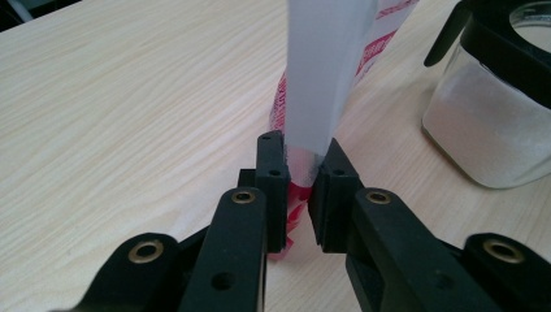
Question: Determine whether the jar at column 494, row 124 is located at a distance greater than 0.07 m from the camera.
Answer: yes

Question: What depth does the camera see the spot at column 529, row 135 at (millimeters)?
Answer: 141 mm

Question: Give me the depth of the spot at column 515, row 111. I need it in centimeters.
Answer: 14.0 cm

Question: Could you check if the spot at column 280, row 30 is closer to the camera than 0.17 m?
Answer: no

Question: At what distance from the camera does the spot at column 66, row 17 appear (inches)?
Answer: 13.7 in

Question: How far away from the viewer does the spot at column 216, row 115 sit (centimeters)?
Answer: 22.8 cm

